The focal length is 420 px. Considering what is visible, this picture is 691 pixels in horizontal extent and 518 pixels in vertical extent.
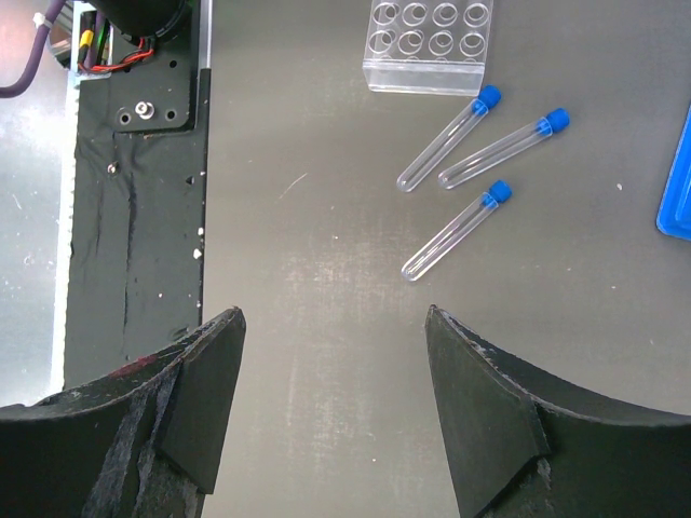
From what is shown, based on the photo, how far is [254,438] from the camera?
303 millimetres

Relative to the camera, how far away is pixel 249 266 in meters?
0.31

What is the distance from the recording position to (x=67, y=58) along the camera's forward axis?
348 millimetres

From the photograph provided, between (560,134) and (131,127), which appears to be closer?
(560,134)

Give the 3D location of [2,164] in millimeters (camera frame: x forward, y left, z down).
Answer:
(354, 290, -83)

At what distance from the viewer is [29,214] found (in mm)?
346

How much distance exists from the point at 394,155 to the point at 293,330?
14.2 centimetres

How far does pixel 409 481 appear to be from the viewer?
0.917 ft

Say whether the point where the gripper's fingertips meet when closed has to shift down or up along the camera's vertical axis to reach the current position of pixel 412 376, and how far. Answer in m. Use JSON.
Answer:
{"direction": "down", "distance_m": 0.056}

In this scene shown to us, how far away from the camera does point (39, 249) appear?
0.34 m

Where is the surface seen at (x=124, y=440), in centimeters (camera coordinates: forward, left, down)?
(6.7, 3.5, 2.9)

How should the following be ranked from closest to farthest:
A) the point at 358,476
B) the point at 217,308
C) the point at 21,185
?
the point at 358,476, the point at 217,308, the point at 21,185

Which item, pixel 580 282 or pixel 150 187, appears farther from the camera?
pixel 150 187

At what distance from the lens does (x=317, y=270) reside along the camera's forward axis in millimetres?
300

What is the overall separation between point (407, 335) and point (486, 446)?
0.647 ft

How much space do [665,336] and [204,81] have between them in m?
0.36

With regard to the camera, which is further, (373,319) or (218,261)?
(218,261)

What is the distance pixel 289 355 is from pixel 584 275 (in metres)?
0.20

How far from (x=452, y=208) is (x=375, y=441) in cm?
16.6

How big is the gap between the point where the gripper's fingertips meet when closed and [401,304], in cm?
14.5

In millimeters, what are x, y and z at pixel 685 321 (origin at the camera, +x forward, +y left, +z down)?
(252, -205, 35)

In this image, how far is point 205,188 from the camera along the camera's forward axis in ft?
1.05

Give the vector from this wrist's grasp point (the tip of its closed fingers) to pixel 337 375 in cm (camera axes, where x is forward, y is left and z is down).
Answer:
(14.4, 0.2, 5.8)

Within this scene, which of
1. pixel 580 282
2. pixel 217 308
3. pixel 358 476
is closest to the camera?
pixel 580 282

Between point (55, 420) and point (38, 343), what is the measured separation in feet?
1.16

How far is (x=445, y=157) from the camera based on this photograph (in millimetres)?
286

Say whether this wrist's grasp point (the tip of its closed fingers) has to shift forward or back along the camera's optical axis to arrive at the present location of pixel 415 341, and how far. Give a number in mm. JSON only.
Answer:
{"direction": "forward", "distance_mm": 135}
